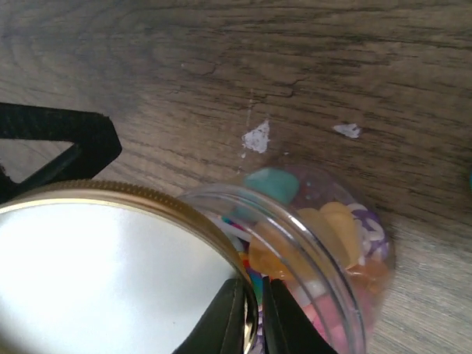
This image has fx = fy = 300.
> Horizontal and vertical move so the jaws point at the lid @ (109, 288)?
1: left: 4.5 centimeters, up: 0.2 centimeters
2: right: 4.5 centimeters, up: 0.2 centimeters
1
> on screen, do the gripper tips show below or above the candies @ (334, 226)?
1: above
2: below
2
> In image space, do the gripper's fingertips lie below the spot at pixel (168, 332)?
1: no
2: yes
1
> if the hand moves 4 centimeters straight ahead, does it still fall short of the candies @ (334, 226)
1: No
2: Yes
1
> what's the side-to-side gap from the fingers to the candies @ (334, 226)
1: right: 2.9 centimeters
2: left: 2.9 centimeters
1
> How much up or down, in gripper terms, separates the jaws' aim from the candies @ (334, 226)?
Up: 1.3 centimeters
